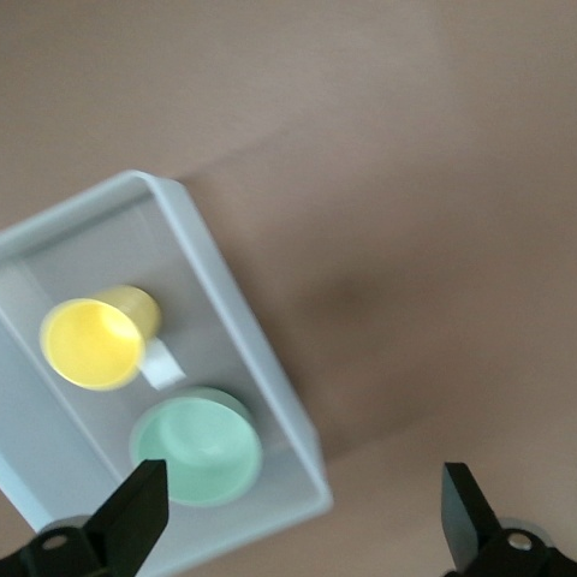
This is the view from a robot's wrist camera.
Gripper pointing at the bin seen at (249, 348) with under 3 cm of offset from its axis?
No.
Estimate how far the cup seen at (91, 343) sits to the left or right of the gripper tips. No need to be exact.
21 cm to the left.
How far left or right of the fingertips is the bowl seen at (194, 447)? No need to be exact.
14 cm to the left.
Tell me whether the jaws would still fall short of the bowl seen at (194, 447) once pushed 13 cm along their axis.
Yes.
How much does the wrist need to advance for the fingertips to be even with the bin seen at (249, 348)? No need to be exact.
22 cm.
